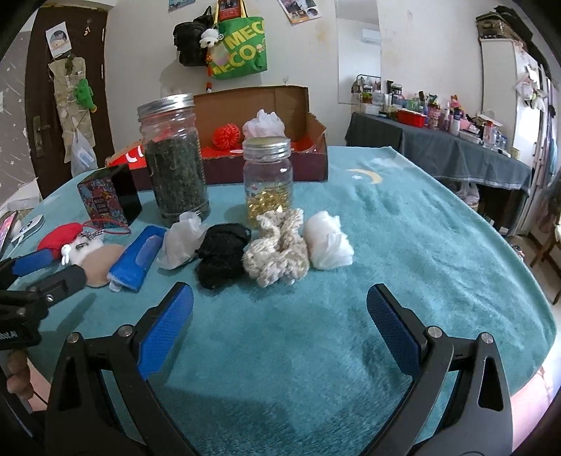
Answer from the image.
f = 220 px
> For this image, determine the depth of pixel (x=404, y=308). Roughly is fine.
About 0.08 m.
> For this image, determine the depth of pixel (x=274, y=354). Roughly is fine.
About 0.10 m.
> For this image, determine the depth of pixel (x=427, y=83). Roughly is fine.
About 1.02 m.
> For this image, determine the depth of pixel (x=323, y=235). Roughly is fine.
About 0.15 m.
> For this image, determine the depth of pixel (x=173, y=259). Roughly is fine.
About 0.16 m.
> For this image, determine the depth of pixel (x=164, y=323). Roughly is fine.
About 0.08 m.
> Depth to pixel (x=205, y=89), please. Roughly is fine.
About 1.16 m.
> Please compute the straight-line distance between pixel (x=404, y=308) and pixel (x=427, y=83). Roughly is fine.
About 1.72 m.
